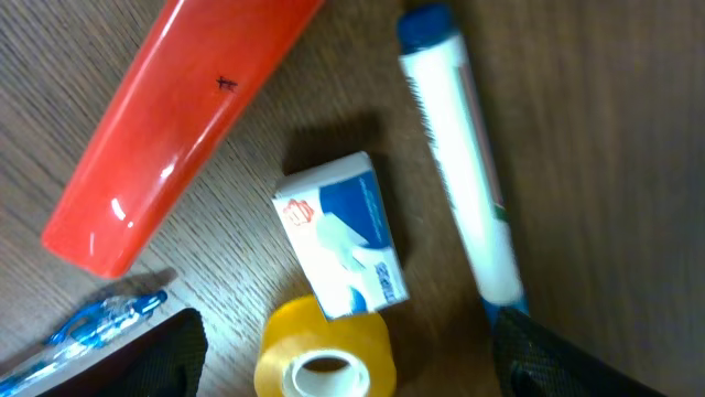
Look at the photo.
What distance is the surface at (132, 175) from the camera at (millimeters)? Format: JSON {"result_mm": 79}
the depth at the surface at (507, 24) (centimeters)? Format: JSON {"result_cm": 10.2}
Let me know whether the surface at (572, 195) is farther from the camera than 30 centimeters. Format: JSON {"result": false}
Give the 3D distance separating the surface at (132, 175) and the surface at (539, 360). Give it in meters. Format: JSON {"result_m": 0.096}
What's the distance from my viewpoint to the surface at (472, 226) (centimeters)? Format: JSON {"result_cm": 11.6}
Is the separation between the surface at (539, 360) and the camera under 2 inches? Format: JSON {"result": false}
